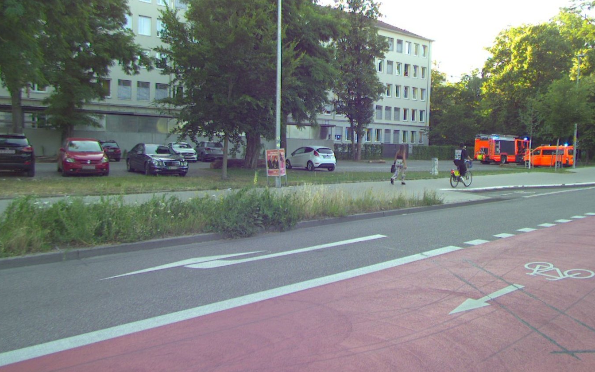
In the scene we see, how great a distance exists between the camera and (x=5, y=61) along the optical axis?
1420 centimetres

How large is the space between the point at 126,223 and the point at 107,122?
30027 mm

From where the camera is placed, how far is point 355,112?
141 feet

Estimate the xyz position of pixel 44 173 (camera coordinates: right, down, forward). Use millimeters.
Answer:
(-10597, -508, 18717)

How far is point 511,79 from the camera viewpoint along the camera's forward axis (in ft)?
190

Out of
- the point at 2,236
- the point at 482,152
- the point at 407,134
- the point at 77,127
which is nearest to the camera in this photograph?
the point at 2,236

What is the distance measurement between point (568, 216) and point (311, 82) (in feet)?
47.8

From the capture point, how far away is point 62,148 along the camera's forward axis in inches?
744

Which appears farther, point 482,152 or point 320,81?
point 482,152

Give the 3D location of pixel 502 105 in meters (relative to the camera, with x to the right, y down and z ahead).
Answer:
(30.51, -11.47, 63.91)

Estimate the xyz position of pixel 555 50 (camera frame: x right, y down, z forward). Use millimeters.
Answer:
(32467, -16338, 53437)

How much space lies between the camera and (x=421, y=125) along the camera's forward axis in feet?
217

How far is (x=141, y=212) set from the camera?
7665mm

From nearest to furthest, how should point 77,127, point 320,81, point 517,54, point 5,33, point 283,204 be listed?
point 283,204
point 5,33
point 320,81
point 77,127
point 517,54

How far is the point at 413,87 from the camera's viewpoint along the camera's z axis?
64.8 metres

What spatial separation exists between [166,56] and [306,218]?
9.78 metres

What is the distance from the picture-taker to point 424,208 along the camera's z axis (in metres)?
11.8

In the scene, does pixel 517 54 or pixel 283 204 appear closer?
pixel 283 204

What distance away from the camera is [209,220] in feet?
26.8

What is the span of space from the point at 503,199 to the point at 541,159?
3347 centimetres

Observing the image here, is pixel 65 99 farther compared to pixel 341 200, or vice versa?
pixel 65 99

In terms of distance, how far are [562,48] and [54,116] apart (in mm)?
56929

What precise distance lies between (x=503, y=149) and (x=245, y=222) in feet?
149
